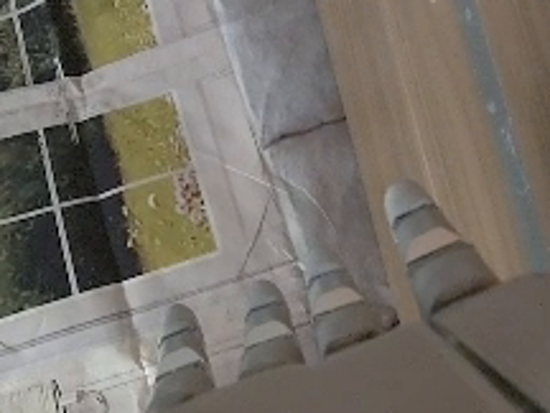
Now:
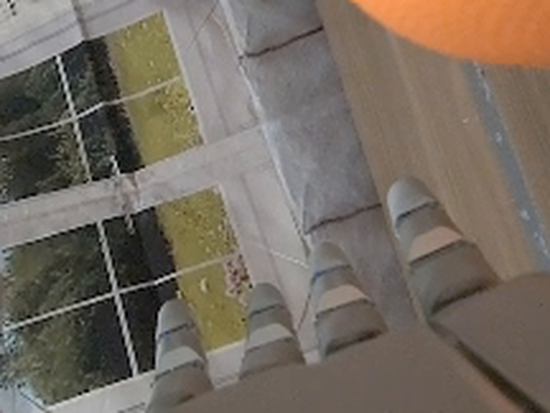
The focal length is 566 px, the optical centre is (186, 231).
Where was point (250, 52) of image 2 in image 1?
out of view
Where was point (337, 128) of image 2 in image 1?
[303, 33]
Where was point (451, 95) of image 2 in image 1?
out of view
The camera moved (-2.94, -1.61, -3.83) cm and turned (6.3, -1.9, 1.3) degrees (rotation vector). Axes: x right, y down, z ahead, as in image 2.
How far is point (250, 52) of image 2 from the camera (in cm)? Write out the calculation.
Match in image 1: out of view, so can't triangulate
Estimated depth ≈ 58.3 cm
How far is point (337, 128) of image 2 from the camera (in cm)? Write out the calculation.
Match in image 1: (303, 33)
Lens distortion: small, but non-square pixels can throw off triangulation
Estimated depth ≈ 55.3 cm
